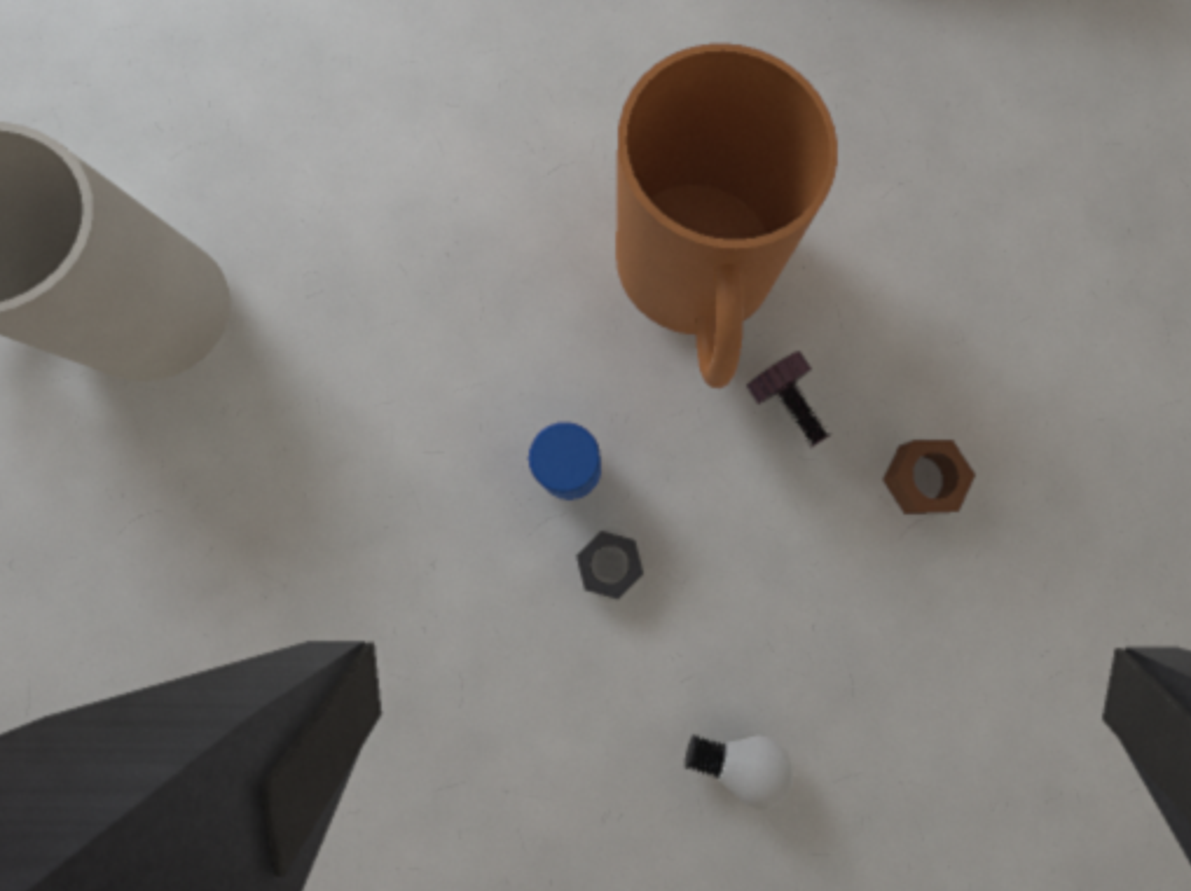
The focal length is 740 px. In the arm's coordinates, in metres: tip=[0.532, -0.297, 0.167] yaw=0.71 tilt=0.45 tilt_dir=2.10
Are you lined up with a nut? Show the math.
Nut: pixel (600, 585)
Spot straight below the gripper: (654, 594)
Offset right in the picture ~ -0.023 m
Offset up in the picture ~ 0.004 m
Picture right, in the arm's axes = (cos(yaw), sin(yaw)) = (cos(0.71), sin(0.71)) = (0.758, 0.652)
Picture up, in the arm's axes = (-sin(yaw), cos(yaw)) = (-0.652, 0.758)
Move = offset right * picture right + offset up * picture up = -0.023 * (0.758, 0.652) + 0.004 * (-0.652, 0.758) = (-0.020, -0.012) m
Goal = tip + move = (0.532, -0.297) + (-0.020, -0.012) = (0.512, -0.309) m
Distance to move = sqrt((-0.020)**2 + (-0.012)**2) = 0.023 m
Lined up (within 0.02 m)? 0.023 >= 0.02, so no
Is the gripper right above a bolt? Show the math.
Bolt: pixel (785, 387)
Spot straight below the gripper: (654, 594)
Offset right in the picture ~ 0.056 m
Offset up in the picture ~ 0.091 m
Picture right, in the arm's axes = (cos(yaw), sin(yaw)) = (cos(0.71), sin(0.71)) = (0.758, 0.652)
Picture up, in the arm's axes = (-sin(yaw), cos(yaw)) = (-0.652, 0.758)
Move = offset right * picture right + offset up * picture up = 0.056 * (0.758, 0.652) + 0.091 * (-0.652, 0.758) = (-0.017, 0.105) m
Goal = tip + move = (0.532, -0.297) + (-0.017, 0.105) = (0.515, -0.192) m
Distance to move = sqrt((-0.017)**2 + 0.105**2) = 0.106 m
Lined up (within 0.02 m)? 0.106 >= 0.02, so no
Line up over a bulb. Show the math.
Bulb: pixel (745, 768)
Spot straight below the gripper: (654, 594)
Offset right in the picture ~ 0.036 m
Offset up in the picture ~ -0.065 m
Picture right, in the arm's axes = (cos(yaw), sin(yaw)) = (cos(0.71), sin(0.71)) = (0.758, 0.652)
Picture up, in the arm's axes = (-sin(yaw), cos(yaw)) = (-0.652, 0.758)
Move = offset right * picture right + offset up * picture up = 0.036 * (0.758, 0.652) + (-0.065) * (-0.652, 0.758) = (0.070, -0.026) m
Goal = tip + move = (0.532, -0.297) + (0.070, -0.026) = (0.602, -0.323) m
Distance to move = sqrt(0.070**2 + (-0.026)**2) = 0.075 m
Lined up already (within 0.02 m)? 0.075 >= 0.02, so no
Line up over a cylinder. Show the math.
Cylinder: pixel (565, 461)
Spot straight below the gripper: (654, 594)
Offset right in the picture ~ -0.037 m
Offset up in the picture ~ 0.053 m
Picture right, in the arm's axes = (cos(yaw), sin(yaw)) = (cos(0.71), sin(0.71)) = (0.758, 0.652)
Picture up, in the arm's axes = (-sin(yaw), cos(yaw)) = (-0.652, 0.758)
Move = offset right * picture right + offset up * picture up = -0.037 * (0.758, 0.652) + 0.053 * (-0.652, 0.758) = (-0.063, 0.016) m
Goal = tip + move = (0.532, -0.297) + (-0.063, 0.016) = (0.469, -0.281) m
Distance to move = sqrt((-0.063)**2 + 0.016**2) = 0.065 m
Lined up already (within 0.02 m)? 0.065 >= 0.02, so no
